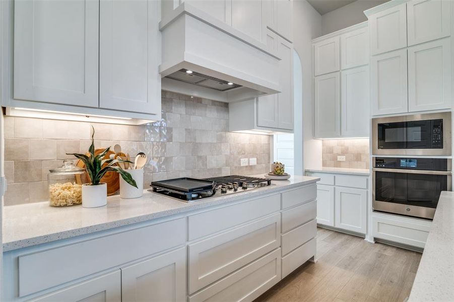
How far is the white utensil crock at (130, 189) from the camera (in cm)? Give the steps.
Edges: (131, 169), (131, 198)
Actual size ≈ 19.3 cm
Apparent size = 198 − 169 = 29 px
Focal length ≈ 230 px
Depth = focal length × actual size ÷ apparent size = 230 × 19.3 ÷ 29 = 153.1 cm
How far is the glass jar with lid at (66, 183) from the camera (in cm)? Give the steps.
Edges: (66, 159), (66, 206)
Actual size ≈ 26.9 cm
Apparent size = 206 − 159 = 47 px
Depth = focal length × actual size ÷ apparent size = 230 × 26.9 ÷ 47 = 131.6 cm
